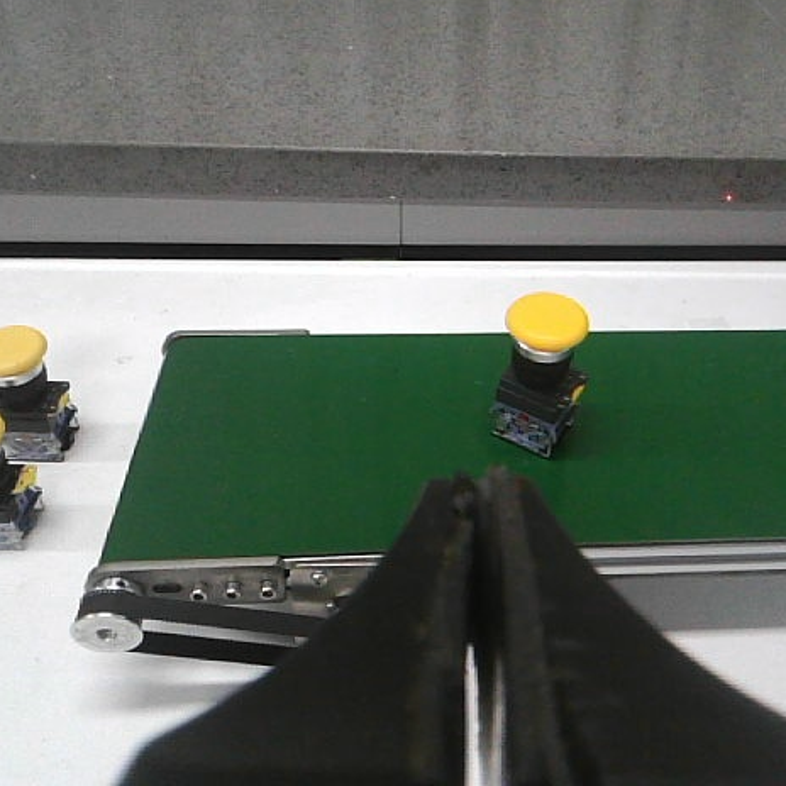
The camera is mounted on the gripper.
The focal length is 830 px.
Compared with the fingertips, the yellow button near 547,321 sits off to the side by 3.7 cm to the right.
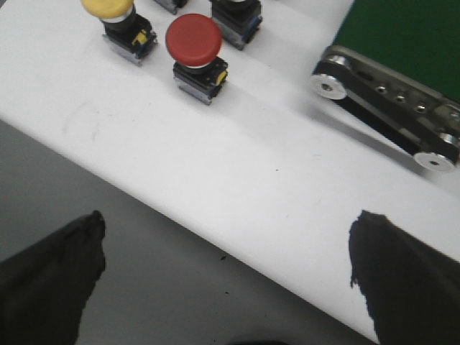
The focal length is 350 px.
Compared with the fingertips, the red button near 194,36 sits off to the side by 2.2 cm to the left.
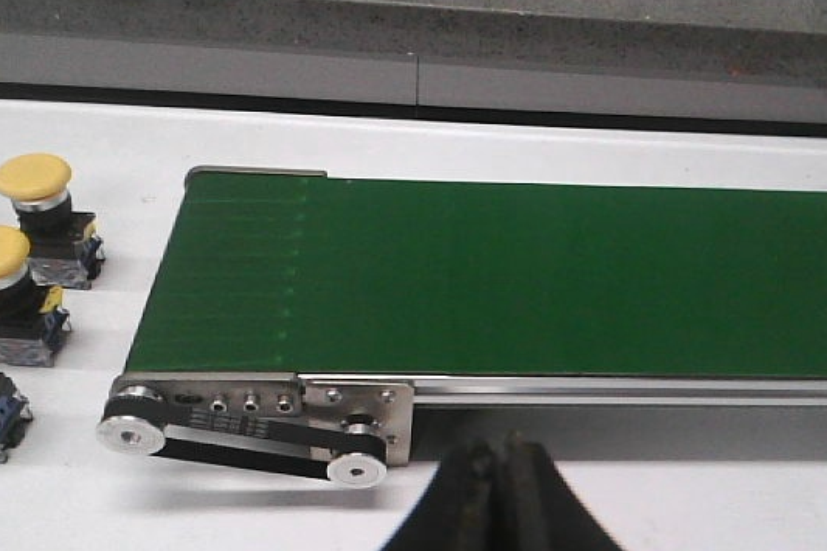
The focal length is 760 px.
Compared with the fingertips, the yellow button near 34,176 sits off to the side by 24.2 cm to the left.
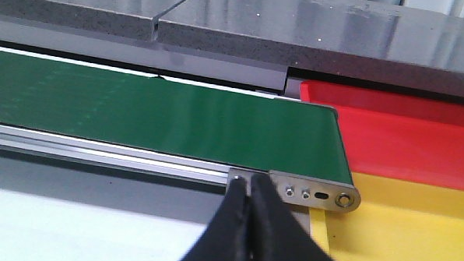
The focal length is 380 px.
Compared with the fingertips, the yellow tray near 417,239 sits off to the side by 16.3 cm to the right.
